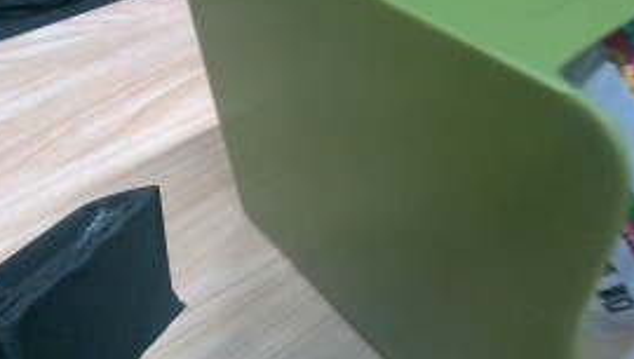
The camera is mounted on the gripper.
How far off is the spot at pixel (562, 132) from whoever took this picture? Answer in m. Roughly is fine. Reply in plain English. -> Looking through the camera, the spot at pixel (562, 132) is about 0.07 metres away.
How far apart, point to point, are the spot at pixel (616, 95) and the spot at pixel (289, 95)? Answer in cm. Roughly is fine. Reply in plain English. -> Measured point to point, the spot at pixel (616, 95) and the spot at pixel (289, 95) are 9 centimetres apart.
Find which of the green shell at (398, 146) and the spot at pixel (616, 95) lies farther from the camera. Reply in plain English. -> Checking the green shell at (398, 146) against the spot at pixel (616, 95), the farther from the camera turns out to be the spot at pixel (616, 95).
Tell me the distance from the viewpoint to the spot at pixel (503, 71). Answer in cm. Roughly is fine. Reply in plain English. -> The distance between the lens and the spot at pixel (503, 71) is 7 centimetres.
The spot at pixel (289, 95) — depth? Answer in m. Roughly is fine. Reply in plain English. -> Along the camera's viewing axis, the spot at pixel (289, 95) is 0.13 metres out.
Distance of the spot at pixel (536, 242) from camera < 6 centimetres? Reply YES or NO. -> NO
